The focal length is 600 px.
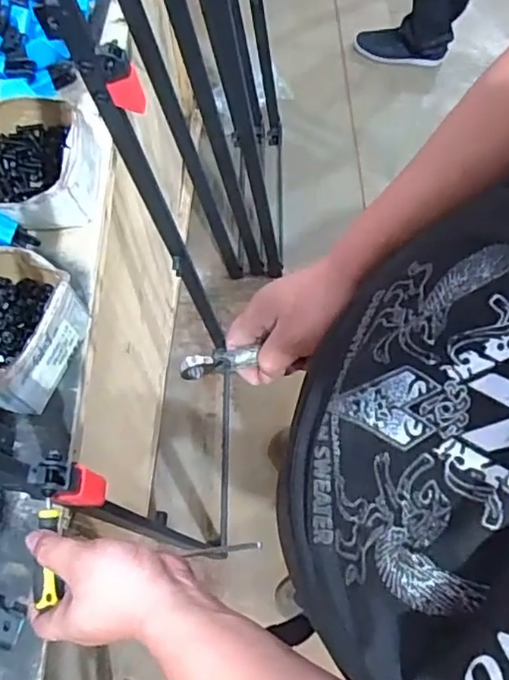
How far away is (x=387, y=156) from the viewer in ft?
6.024

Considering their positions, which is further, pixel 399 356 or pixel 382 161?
pixel 382 161

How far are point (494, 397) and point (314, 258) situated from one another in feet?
4.769

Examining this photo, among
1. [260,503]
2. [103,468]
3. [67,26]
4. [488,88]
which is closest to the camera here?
[488,88]

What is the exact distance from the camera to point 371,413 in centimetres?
30.5

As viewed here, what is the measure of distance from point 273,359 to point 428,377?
0.679 ft

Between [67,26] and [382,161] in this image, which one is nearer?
[67,26]

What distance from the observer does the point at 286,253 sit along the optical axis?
1.669 m

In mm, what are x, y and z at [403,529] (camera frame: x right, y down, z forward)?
(67, 86, 272)

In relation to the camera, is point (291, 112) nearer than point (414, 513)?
No

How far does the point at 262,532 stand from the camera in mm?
1355

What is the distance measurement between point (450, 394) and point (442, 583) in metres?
0.080

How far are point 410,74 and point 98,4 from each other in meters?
1.266

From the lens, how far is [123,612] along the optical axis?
40.5 cm

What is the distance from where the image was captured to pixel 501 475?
243mm

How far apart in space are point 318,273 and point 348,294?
0.030m

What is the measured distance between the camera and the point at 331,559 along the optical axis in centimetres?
31.9

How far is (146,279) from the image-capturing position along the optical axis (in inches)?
45.80

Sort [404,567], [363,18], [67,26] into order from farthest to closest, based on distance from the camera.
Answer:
[363,18], [67,26], [404,567]

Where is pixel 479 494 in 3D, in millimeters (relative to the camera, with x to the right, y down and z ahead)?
(92, 63, 247)

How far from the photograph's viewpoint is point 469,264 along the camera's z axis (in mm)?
288

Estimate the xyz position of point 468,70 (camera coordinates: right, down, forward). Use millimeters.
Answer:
(678, -855, 1928)

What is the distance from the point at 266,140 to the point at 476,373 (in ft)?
5.573
